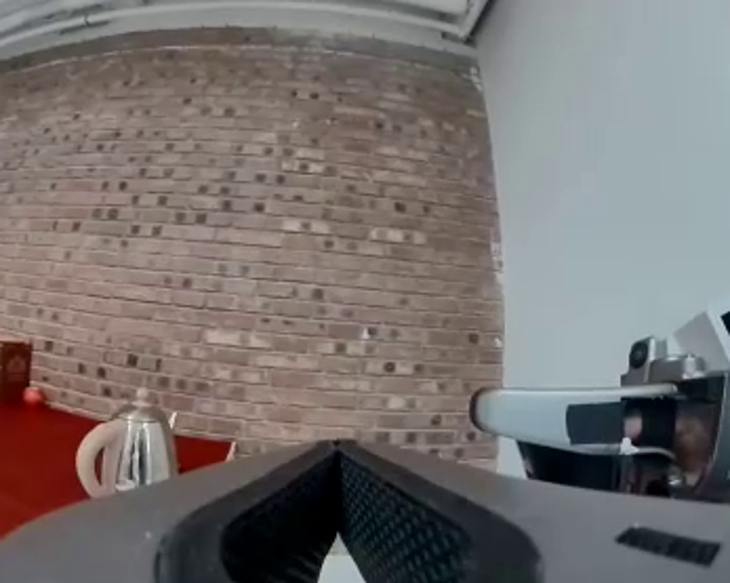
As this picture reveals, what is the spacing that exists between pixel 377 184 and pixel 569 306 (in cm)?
76.8

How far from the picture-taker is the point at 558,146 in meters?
0.93

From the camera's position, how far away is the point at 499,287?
1.19 m

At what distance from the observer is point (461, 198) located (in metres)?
1.22

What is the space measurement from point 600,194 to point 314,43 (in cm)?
130.9

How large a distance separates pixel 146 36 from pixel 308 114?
0.99 meters

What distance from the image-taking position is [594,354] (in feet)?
2.58

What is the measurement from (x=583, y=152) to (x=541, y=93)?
1.090 ft

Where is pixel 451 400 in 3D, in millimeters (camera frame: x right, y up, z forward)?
(308, -384, 1081)

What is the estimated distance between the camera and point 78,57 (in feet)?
3.26

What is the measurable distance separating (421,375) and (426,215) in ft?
1.91

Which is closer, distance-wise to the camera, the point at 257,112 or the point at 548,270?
the point at 548,270

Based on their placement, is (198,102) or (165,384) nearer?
(165,384)

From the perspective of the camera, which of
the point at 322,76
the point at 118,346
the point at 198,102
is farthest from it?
the point at 322,76

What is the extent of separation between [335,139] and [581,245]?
3.028 feet

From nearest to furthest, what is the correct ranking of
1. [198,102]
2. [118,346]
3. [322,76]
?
[118,346]
[198,102]
[322,76]

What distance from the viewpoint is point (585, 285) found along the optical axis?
83.6 centimetres

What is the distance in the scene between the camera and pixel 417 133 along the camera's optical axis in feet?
4.03

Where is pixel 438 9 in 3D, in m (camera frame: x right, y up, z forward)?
(0.352, 1.226, 1.116)

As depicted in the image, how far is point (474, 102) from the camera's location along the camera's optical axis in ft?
4.33

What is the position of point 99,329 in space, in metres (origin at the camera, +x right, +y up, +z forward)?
(-0.915, -0.134, 0.880)

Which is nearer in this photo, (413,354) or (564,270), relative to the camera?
(564,270)

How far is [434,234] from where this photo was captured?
1.17m
